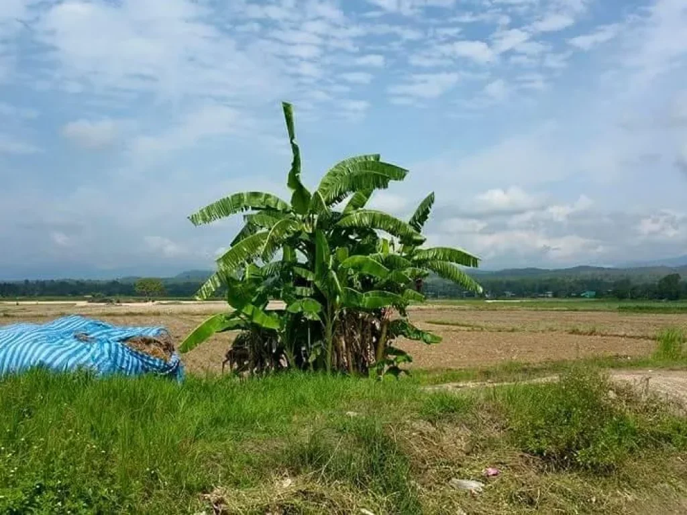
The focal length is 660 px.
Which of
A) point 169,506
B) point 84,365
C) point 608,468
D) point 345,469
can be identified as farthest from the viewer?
point 84,365

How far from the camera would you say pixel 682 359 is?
544 inches

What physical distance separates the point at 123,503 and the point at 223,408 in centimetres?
177

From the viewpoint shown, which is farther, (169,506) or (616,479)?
(616,479)

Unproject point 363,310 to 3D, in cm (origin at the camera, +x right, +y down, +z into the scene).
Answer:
(27, 73, 903)

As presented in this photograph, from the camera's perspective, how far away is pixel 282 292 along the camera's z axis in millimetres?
8766

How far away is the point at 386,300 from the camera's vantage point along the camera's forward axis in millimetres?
8422

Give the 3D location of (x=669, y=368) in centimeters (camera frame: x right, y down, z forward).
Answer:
(593, 202, 1195)

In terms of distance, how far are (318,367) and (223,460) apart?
442 centimetres

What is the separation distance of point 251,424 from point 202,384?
168 centimetres

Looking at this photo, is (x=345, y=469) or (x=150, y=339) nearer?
(x=345, y=469)

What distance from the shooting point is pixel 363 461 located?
4875 mm

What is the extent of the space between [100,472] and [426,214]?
6734 millimetres

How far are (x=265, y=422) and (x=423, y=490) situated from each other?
1.42m

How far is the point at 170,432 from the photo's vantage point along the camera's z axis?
4.69 metres

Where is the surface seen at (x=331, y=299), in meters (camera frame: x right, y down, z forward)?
(-0.15, 0.55, 8.60)

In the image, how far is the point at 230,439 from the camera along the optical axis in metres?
5.01

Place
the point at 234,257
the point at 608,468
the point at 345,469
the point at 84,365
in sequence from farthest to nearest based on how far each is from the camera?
1. the point at 234,257
2. the point at 84,365
3. the point at 608,468
4. the point at 345,469

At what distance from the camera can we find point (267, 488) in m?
4.43

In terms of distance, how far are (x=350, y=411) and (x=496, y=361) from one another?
1505 centimetres

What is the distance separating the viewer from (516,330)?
3528 centimetres

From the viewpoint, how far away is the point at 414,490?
4875mm

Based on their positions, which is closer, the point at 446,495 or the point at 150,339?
the point at 446,495
